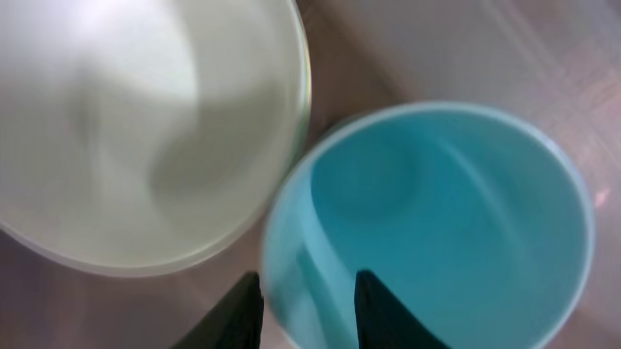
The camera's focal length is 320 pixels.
How far apart, point to point, are point column 154, row 299 and point column 576, row 153 (inches)?
9.6 in
How far back from the lens is point column 380, row 205 (inches)?
5.7 in
How far from the camera would you say point column 203, row 301 is (inches)?
7.3 in
